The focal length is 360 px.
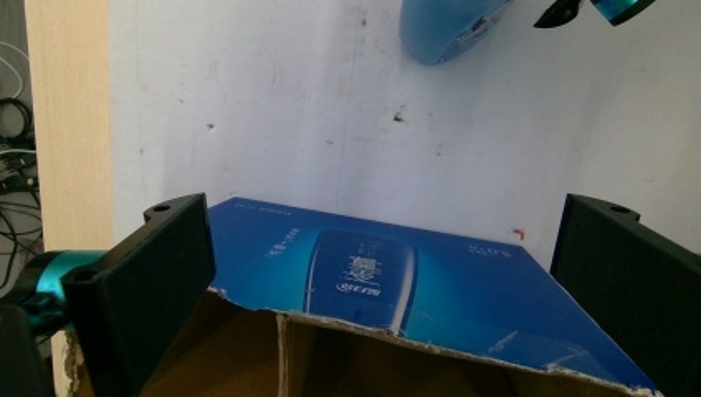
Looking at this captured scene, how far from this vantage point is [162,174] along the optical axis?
1.026ft

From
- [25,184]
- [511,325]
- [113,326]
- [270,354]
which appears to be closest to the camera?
[113,326]

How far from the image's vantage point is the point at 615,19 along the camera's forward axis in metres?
0.14

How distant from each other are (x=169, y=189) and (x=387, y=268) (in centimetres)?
21.8

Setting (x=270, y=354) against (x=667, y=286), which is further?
(x=270, y=354)

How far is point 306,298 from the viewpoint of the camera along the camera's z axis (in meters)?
0.16

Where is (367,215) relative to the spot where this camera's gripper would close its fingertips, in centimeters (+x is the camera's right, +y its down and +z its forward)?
(0.5, 0.7, 18.7)

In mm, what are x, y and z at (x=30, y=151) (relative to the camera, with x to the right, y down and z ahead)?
(-952, -141, 1058)

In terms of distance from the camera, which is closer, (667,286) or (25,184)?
(667,286)

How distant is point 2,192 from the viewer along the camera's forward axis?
1102mm

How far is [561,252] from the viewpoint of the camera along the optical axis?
0.335ft

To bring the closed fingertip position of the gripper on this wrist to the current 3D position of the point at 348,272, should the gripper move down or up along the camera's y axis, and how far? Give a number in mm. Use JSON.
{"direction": "down", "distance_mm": 31}

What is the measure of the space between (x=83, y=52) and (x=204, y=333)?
0.27 meters

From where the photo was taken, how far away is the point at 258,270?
176 mm

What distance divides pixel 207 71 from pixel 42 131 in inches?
7.39

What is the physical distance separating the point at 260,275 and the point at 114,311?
0.11 meters

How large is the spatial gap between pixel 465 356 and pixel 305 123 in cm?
21.1

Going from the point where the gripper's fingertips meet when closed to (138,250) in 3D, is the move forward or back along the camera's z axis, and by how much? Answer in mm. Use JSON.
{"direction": "back", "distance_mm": 45}

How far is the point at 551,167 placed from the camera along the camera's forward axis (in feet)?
0.91

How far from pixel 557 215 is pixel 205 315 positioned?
299mm

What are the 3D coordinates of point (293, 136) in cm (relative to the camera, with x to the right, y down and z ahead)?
(-4.7, -5.1, 29.3)

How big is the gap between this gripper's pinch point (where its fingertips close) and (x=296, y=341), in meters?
0.09

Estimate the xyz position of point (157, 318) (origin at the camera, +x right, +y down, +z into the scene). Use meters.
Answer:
(-0.040, 0.025, 0.074)

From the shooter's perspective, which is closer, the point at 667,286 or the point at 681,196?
the point at 667,286

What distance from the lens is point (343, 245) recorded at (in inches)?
8.97

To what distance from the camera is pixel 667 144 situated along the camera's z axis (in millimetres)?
265

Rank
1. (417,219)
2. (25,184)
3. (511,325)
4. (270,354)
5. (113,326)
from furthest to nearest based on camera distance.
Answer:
(25,184)
(417,219)
(270,354)
(511,325)
(113,326)
